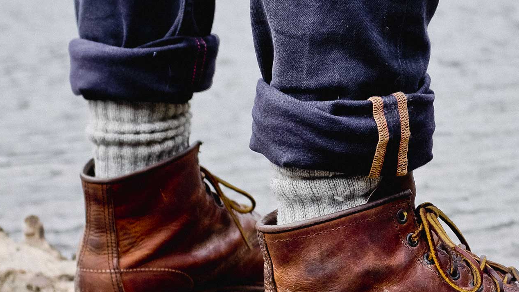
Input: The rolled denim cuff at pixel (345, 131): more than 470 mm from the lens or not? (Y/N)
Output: Y
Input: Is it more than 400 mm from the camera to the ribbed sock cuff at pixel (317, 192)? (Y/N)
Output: Y
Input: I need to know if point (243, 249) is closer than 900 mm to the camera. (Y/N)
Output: N
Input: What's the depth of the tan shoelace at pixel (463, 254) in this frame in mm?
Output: 1004 mm
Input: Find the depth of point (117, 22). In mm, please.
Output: 1055 mm
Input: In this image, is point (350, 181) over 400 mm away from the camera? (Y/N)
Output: Y
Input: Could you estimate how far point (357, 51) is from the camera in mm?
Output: 895 mm
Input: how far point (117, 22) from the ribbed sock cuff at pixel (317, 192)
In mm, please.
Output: 245 mm
